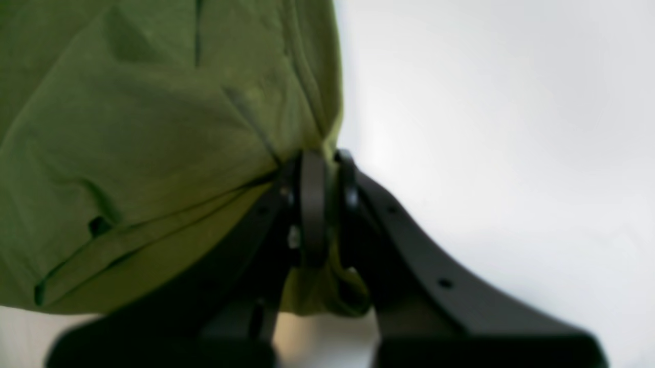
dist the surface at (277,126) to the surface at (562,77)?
Looks like 11.3 centimeters.
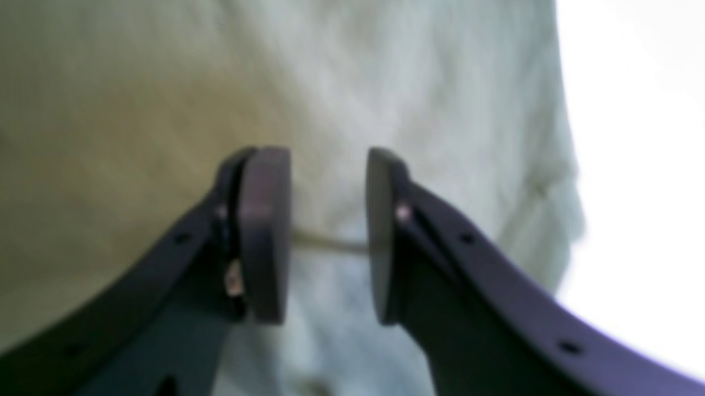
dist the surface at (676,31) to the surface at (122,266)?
Looks like 22.9 centimeters.
